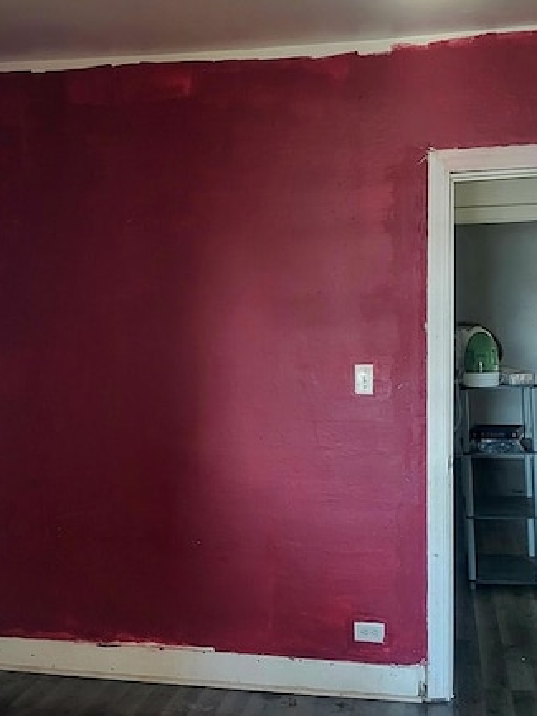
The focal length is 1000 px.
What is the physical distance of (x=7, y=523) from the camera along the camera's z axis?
386 cm

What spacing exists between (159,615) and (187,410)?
0.80m

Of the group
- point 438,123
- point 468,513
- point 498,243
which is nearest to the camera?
point 438,123

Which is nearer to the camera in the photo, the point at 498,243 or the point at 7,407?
the point at 7,407

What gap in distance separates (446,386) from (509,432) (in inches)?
84.8

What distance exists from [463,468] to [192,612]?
82.0 inches

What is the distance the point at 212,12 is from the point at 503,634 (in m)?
2.87

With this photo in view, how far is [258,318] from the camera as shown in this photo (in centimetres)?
365

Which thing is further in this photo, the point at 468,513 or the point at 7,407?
the point at 468,513

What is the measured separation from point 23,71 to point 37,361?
110cm

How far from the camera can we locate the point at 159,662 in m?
3.78

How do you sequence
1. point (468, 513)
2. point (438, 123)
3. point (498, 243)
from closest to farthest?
point (438, 123) < point (468, 513) < point (498, 243)

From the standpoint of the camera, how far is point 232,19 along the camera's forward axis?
3205mm

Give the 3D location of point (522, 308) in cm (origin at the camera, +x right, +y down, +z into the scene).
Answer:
(204, -40, 827)

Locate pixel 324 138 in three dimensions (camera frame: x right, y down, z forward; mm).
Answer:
(194, -776, 3576)

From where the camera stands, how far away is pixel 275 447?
3.67 meters

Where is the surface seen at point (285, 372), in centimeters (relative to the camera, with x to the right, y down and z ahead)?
(6, 5, 365)

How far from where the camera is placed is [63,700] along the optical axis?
360 cm

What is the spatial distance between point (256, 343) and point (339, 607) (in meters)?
1.01

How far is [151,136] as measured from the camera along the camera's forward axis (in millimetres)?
3681

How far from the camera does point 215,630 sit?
3.74 meters

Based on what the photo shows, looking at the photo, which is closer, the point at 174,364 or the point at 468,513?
the point at 174,364

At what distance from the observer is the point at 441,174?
3.52m
